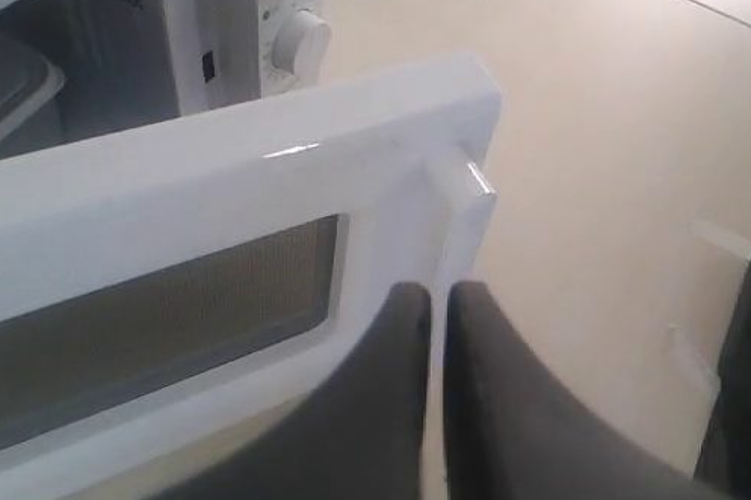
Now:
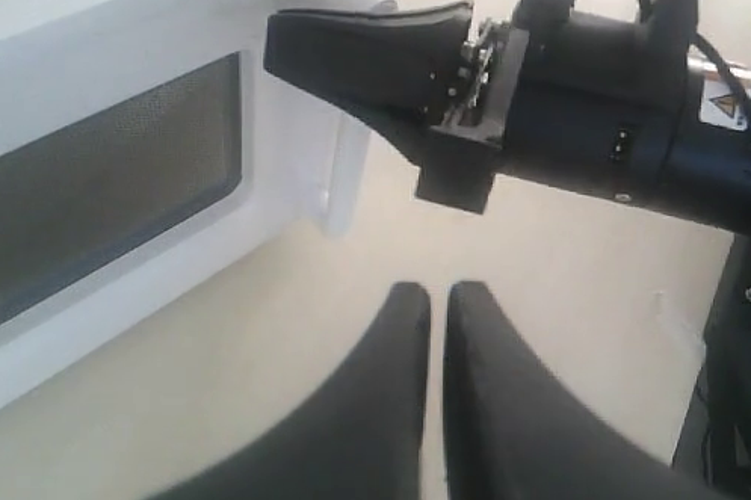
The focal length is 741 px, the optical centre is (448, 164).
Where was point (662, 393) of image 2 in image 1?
[677, 426]
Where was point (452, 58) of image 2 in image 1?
moved
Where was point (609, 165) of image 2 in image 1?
moved
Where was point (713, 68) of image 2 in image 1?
moved
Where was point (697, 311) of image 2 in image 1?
[710, 345]
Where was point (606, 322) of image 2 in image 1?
[620, 356]
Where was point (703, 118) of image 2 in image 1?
moved
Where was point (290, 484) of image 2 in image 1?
on the gripper
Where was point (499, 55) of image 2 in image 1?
moved
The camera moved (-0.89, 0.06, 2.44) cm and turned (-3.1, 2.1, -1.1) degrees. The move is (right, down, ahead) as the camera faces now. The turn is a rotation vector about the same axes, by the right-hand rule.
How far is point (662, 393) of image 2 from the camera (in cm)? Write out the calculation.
Match in image 1: (677, 426)
Lens distortion: small
Corrected for the turn = (677, 426) rotated by (3.1, -2.1, 1.1) degrees = (639, 383)
Disparity in x = 639 − 662 = -23 px
Pixels from centre = 639 − 448 = 191 px
Depth = (focal length × move right − pixels from centre × move ahead) ÷ disparity = (741 × (-0.89) − 191 × 2.44) ÷ (-23) = (-659.49 − 466.04) ÷ (-23) = -1125.53 ÷ (-23) = 48.9 cm
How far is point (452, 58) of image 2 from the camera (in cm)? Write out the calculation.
Match in image 1: it moved, so can't triangulate
Estimated depth ≈ 25.9 cm
